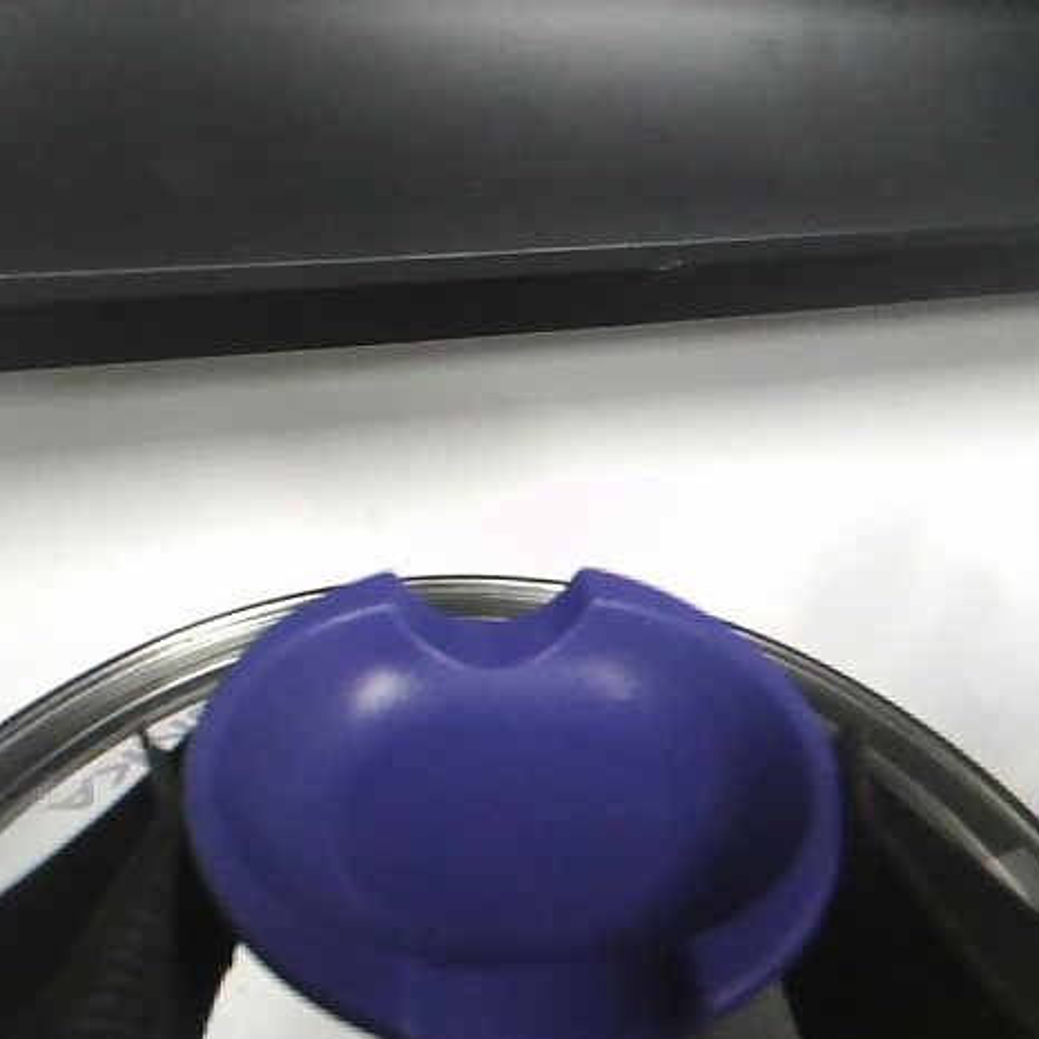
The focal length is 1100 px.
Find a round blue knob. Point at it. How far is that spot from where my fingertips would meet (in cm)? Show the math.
Where the fingertips would meet: at (514, 803), depth: about 11.6 cm
Round blue knob: at (540, 837), depth: about 11.2 cm
Forward = object depth - fingertip depth = 11.2 - 11.6 = -0.4 cm
Right of the fingertips: about 0.3 cm
Down from the fingertips: about 0.2 cm
Total distance = sqrt(forward^2 + right^2 + down^2) = sqrt((-0.4)^2 + 0.3^2 + 0.2^2) = 0.5 cm
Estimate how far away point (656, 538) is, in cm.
38.8
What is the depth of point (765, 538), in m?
0.405
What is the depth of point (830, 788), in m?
0.108
